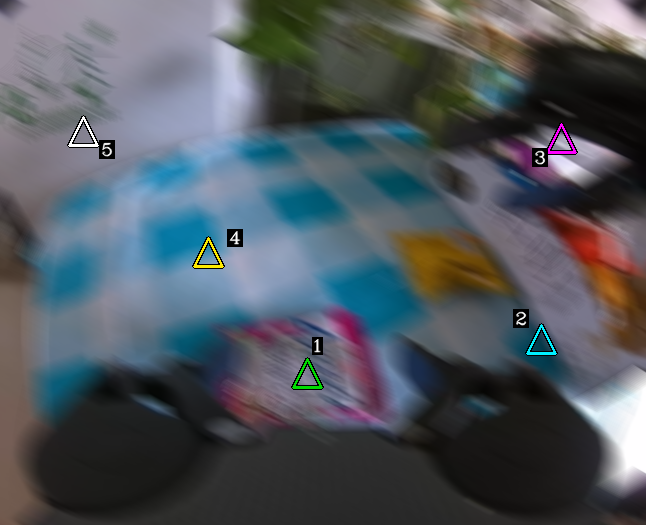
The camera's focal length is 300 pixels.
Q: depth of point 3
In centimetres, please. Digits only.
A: 39.3
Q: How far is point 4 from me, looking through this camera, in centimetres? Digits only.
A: 21.6
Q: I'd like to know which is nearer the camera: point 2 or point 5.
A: point 2
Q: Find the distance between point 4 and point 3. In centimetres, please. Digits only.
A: 62.4
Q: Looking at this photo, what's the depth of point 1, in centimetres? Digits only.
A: 13.9
